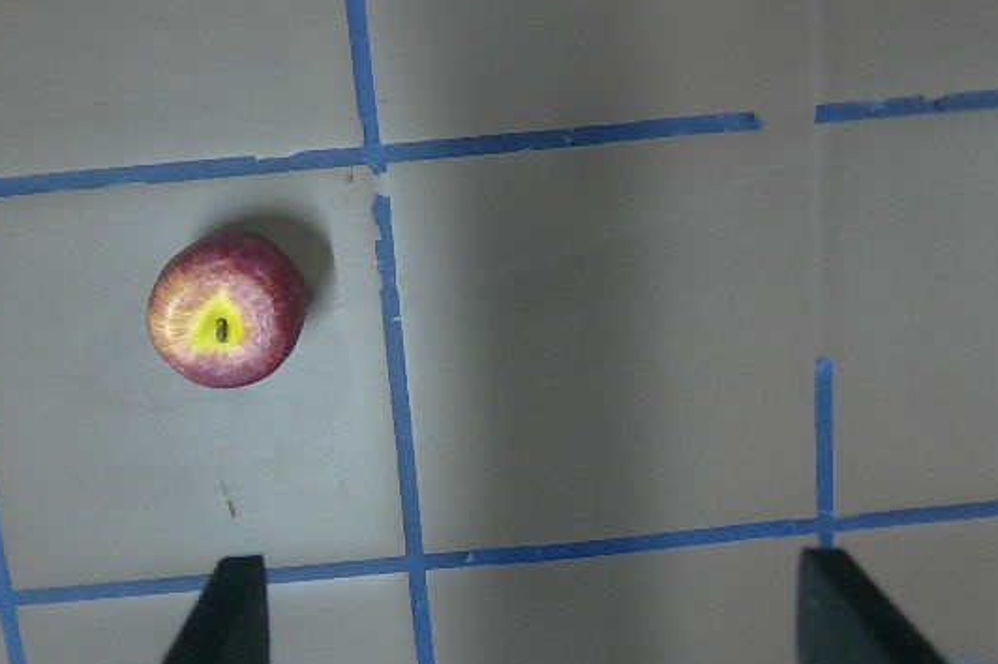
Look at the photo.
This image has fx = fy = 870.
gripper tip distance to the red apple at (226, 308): 28 centimeters.
